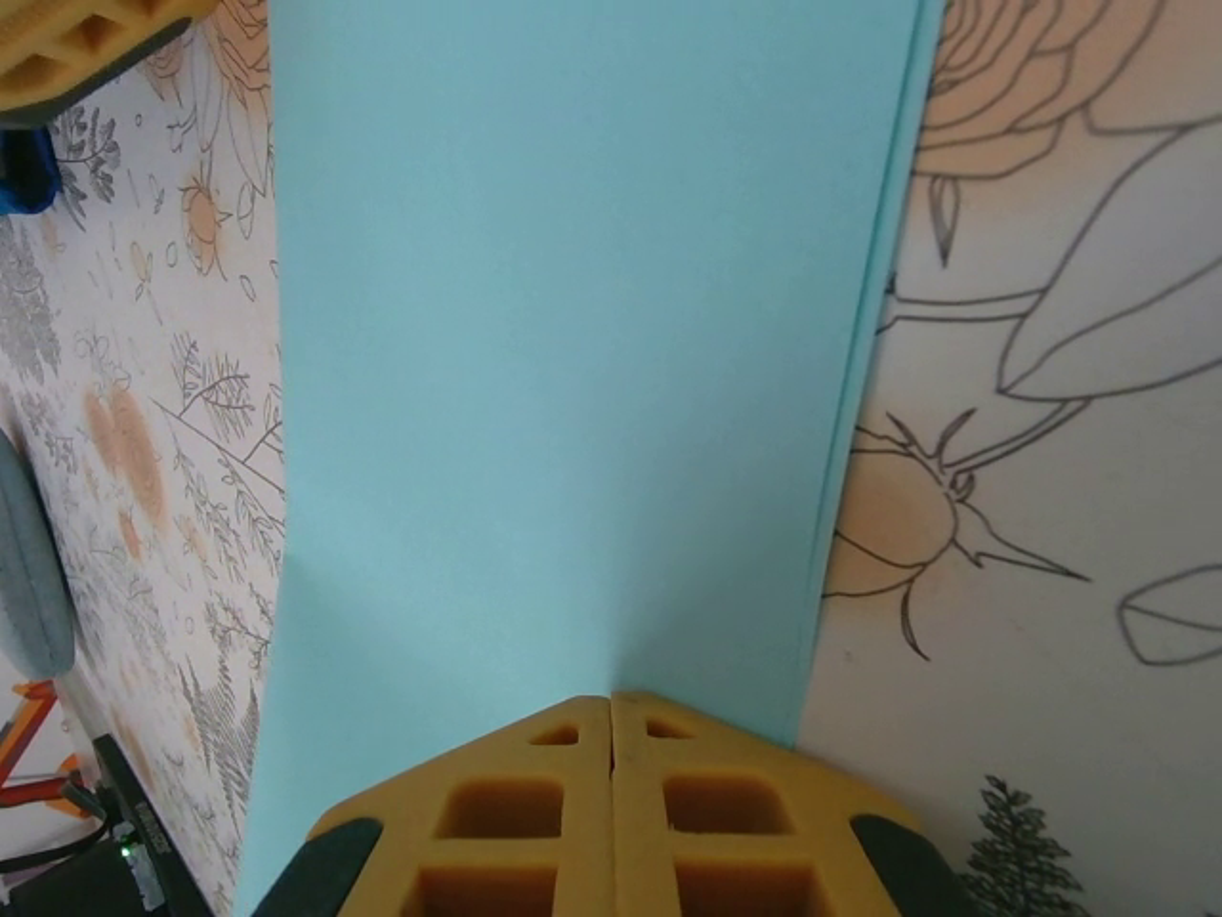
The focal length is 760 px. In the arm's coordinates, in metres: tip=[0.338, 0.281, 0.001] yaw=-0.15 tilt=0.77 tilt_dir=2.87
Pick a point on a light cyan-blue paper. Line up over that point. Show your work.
Light cyan-blue paper: at (587, 230)
Spot straight below the gripper: (618, 730)
Gap right in the picture ≈ -0.003 m
Gap up in the picture ≈ 0.059 m
Picture right, in the arm's axes = (cos(yaw), sin(yaw)) = (cos(-0.15), sin(-0.15)) = (0.989, -0.149)
Picture up, in the arm's axes = (-sin(yaw), cos(yaw)) = (0.149, 0.989)
Move = gap right × picture right + gap up × picture up = -0.003 × (0.989, -0.149) + 0.059 × (0.149, 0.989) = (0.006, 0.059) m
Target = tip + move = (0.338, 0.281) + (0.006, 0.059) = (0.344, 0.340) m
Distance to move = √(0.006² + 0.059²) = 0.059 m
Lined up already (within 0.02 m)? 0.059 ≥ 0.02, so no
